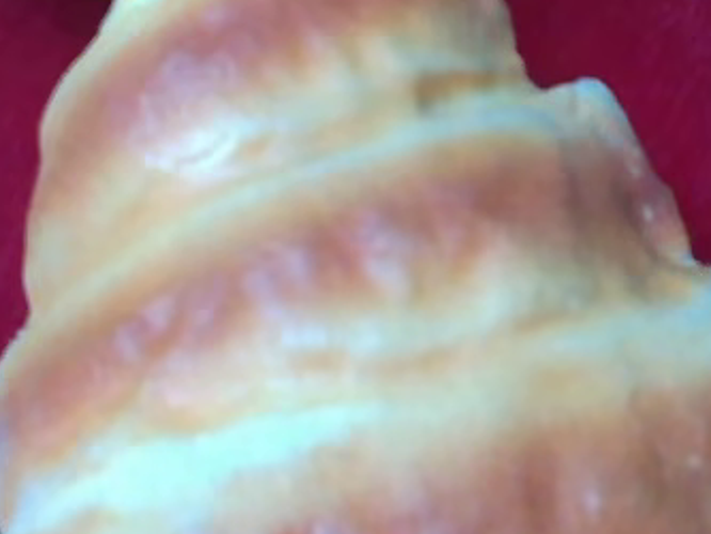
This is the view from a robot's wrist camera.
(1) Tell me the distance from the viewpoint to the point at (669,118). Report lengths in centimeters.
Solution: About 19.1 centimeters from the camera.
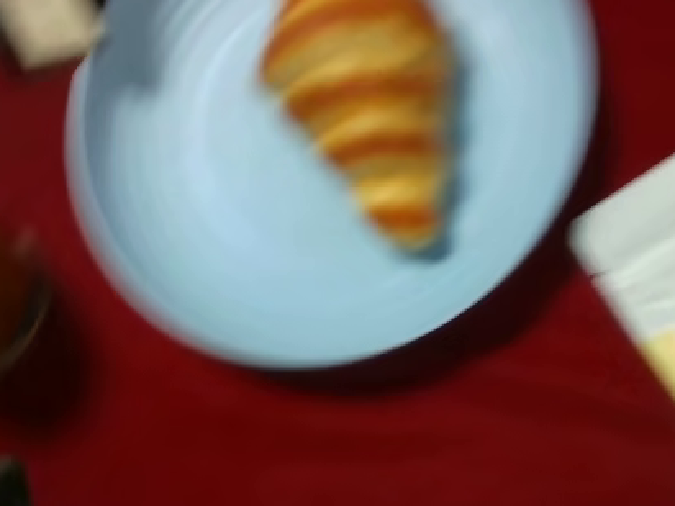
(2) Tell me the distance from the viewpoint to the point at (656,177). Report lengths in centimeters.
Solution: About 41.0 centimeters from the camera.
